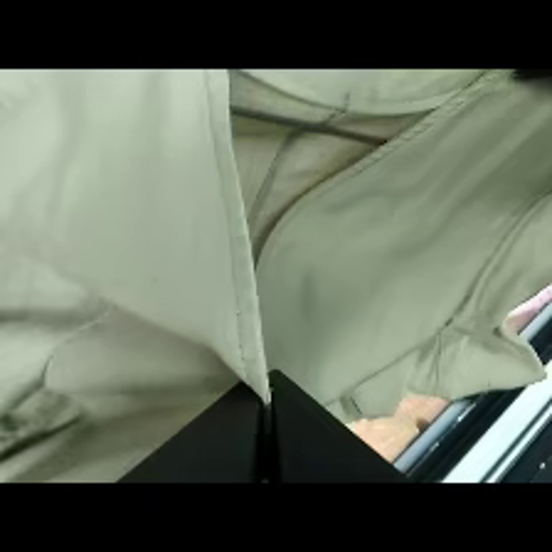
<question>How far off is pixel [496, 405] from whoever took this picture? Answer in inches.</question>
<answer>Roughly 22.7 inches</answer>
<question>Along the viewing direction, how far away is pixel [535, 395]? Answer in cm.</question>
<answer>Roughly 59.6 centimeters</answer>
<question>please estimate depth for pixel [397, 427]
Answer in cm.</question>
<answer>Roughly 52.7 centimeters</answer>
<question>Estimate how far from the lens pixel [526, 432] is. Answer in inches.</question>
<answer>Roughly 22.7 inches</answer>
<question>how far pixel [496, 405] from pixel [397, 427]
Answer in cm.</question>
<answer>Roughly 11.9 centimeters</answer>
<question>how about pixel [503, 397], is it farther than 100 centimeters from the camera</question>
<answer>Nope</answer>
